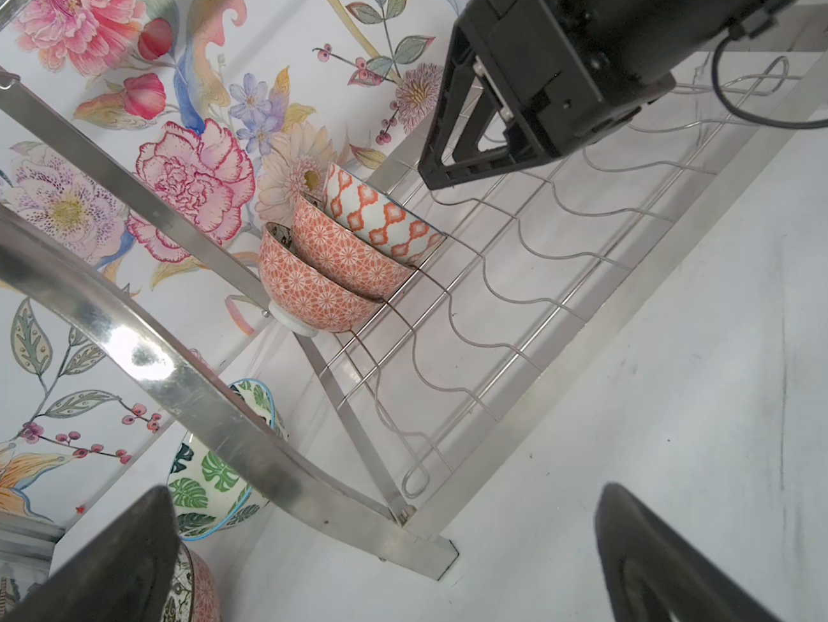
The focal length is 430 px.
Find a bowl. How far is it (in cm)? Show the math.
Position in the image: (361, 206)
Edges: (325, 184), (429, 254)
Span in the image = √((429 − 325)² + (254 − 184)²) = 125 px
Physical span ≈ 9.6 cm
Distance = focal length × physical span / span in the image = 430 × 9.6 / 125 = 33.0 cm
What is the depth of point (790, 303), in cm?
23.4
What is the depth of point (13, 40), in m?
0.381
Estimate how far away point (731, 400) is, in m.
0.225
